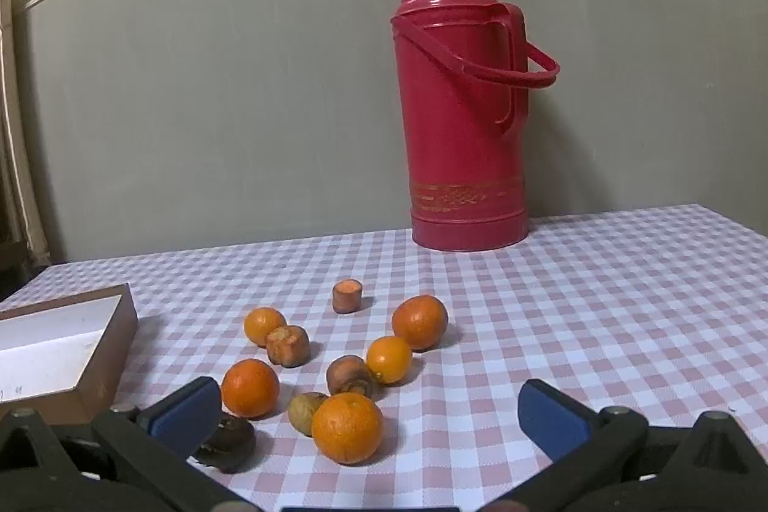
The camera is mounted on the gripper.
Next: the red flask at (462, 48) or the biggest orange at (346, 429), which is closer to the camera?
the biggest orange
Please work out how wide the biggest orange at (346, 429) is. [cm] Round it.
4 cm
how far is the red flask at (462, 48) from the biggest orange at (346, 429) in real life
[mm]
417 mm
